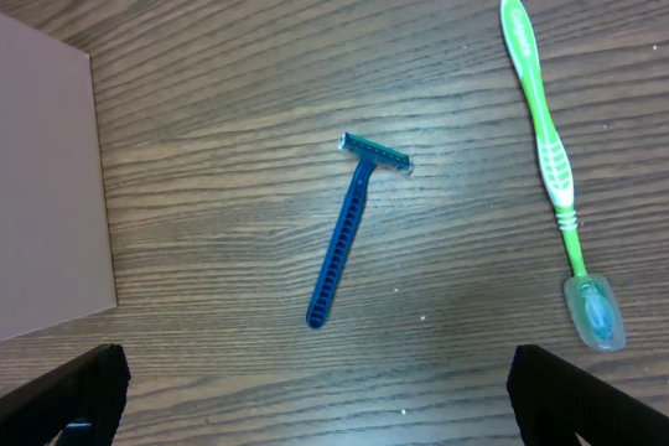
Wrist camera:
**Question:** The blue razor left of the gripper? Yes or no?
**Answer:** No

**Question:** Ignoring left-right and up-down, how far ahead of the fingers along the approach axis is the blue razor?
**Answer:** 14.7 centimetres

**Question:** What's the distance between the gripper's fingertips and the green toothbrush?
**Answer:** 16.4 centimetres

